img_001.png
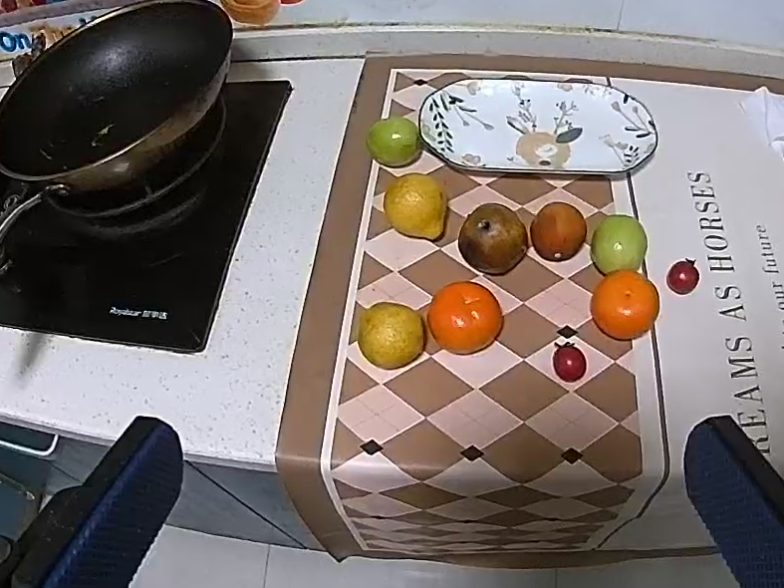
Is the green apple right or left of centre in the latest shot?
right

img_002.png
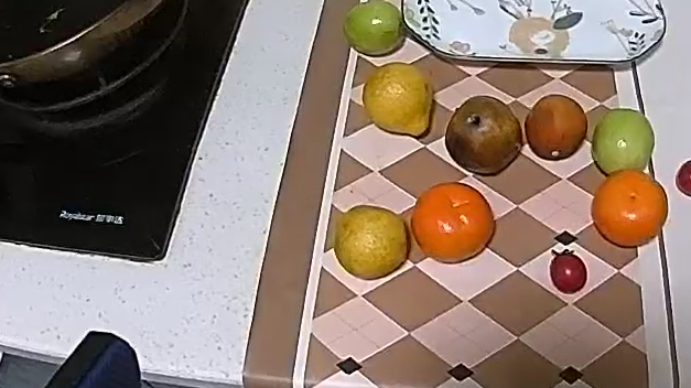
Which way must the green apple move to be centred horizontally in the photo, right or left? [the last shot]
left

